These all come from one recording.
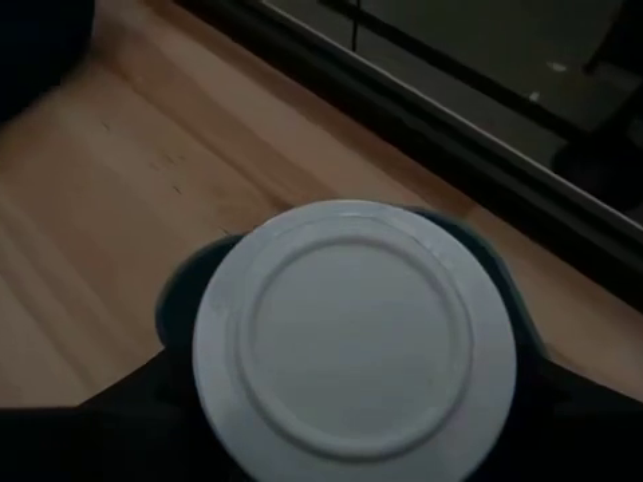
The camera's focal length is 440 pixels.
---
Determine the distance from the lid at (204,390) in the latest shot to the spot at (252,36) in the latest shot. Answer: Roughly 24 centimeters
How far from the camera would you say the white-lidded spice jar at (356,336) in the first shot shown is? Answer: Roughly 7 centimeters
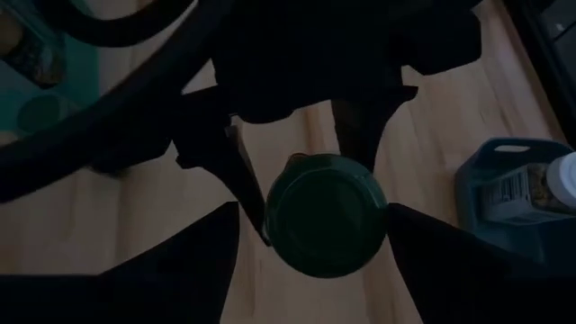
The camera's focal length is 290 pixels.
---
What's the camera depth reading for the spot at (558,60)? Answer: Roughly 37 centimeters
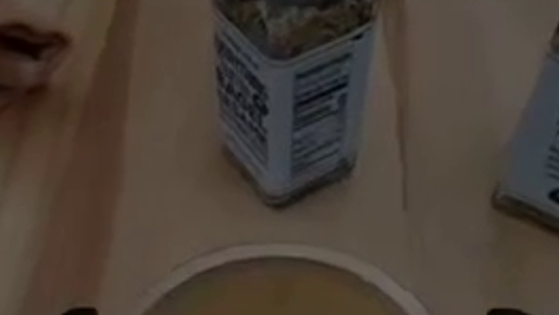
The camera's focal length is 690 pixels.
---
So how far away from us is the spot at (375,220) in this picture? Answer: Roughly 27 centimeters
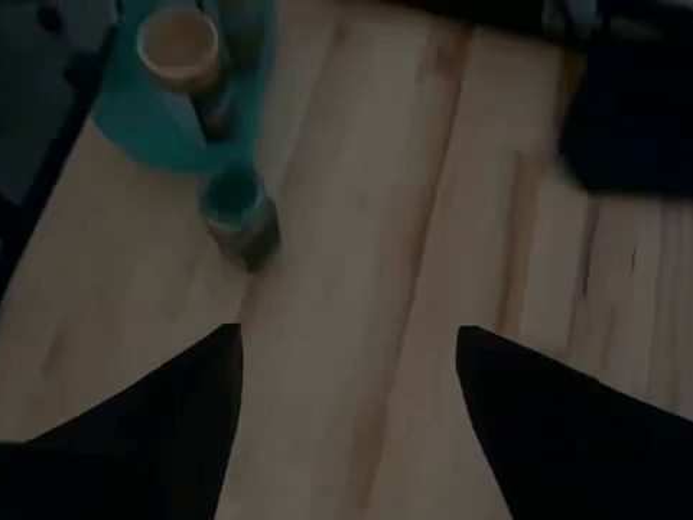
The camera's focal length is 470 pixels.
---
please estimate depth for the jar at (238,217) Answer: Roughly 30 centimeters
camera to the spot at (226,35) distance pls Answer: Roughly 40 centimeters
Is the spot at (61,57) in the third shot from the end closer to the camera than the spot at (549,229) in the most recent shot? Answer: Yes
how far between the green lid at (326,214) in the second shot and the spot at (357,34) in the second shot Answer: Roughly 6 centimeters
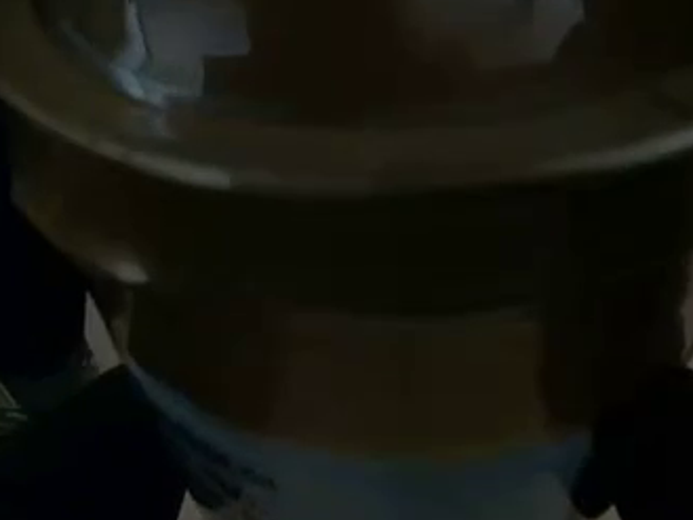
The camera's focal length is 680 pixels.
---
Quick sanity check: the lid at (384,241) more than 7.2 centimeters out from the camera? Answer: No
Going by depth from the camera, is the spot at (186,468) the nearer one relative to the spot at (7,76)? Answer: No
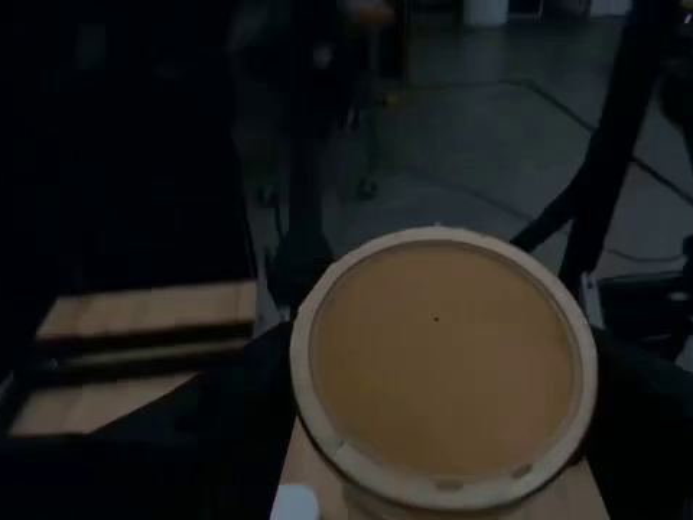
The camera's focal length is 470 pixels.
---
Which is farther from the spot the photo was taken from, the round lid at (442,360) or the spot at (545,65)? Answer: The spot at (545,65)
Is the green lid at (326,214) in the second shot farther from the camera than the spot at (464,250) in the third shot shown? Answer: No
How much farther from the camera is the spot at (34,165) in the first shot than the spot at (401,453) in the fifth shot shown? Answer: 16 centimeters
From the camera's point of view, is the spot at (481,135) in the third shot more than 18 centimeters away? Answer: Yes
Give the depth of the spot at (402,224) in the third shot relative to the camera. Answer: Roughly 26 centimeters
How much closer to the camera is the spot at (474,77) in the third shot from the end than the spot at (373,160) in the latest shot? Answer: 262 centimeters
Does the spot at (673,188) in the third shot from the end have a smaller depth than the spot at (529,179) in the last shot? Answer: Yes
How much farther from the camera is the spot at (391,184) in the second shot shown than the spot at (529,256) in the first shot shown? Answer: 13 centimeters
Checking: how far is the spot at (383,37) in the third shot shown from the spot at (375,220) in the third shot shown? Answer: Roughly 11 centimeters
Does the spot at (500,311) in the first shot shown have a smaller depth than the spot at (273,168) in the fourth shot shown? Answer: Yes
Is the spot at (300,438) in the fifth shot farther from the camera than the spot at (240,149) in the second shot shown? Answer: No
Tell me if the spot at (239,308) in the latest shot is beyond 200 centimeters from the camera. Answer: No
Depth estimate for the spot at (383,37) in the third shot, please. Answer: Roughly 34 centimeters
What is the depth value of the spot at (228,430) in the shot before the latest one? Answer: Roughly 6 centimeters
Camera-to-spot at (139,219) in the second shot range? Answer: Roughly 31 centimeters
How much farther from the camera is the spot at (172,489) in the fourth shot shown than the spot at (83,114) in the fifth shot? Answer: 2 centimeters
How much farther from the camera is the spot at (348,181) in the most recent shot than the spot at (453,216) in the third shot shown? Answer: 259 centimeters
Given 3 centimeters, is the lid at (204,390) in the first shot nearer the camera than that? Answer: No
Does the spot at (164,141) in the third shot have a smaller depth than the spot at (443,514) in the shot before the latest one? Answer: No
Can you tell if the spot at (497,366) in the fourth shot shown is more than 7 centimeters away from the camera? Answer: Yes
